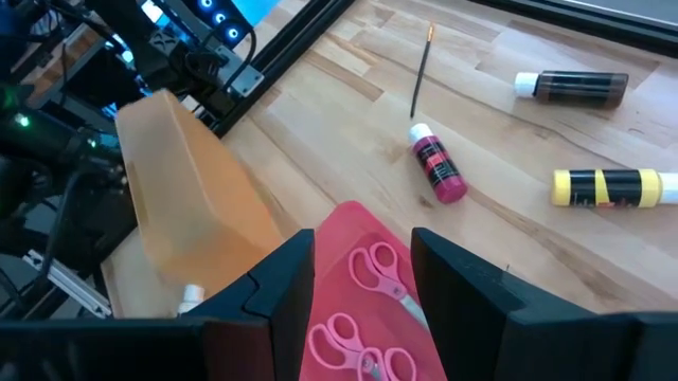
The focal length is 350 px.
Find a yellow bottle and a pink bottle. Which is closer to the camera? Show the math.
Yellow bottle: pixel (604, 188), depth ~ 29.9 cm
Pink bottle: pixel (450, 188), depth ~ 36.0 cm
Compare the depths: 29.9 < 36.0
Closer: yellow bottle
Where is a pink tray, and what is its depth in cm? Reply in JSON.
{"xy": [352, 229], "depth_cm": 39.4}
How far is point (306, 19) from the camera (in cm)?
63.3
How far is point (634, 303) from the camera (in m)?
0.282
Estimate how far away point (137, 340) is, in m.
0.034
